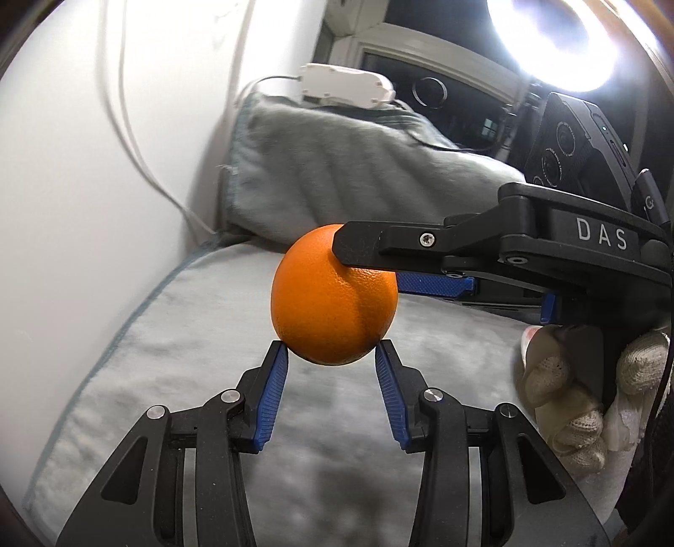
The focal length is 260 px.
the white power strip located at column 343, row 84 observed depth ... 0.26 m.
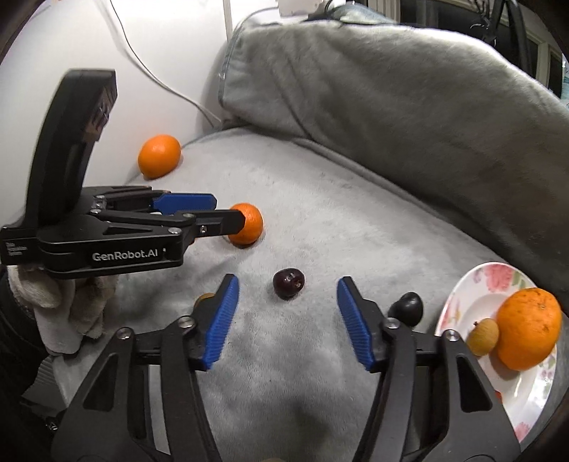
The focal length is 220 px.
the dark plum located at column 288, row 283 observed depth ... 0.15 m.
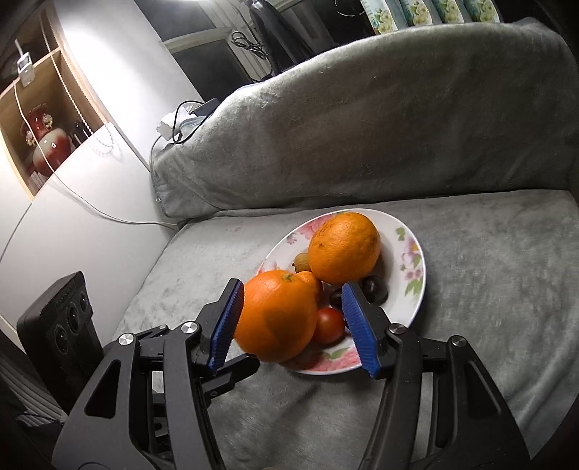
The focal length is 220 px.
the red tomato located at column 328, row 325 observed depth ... 0.17 m.
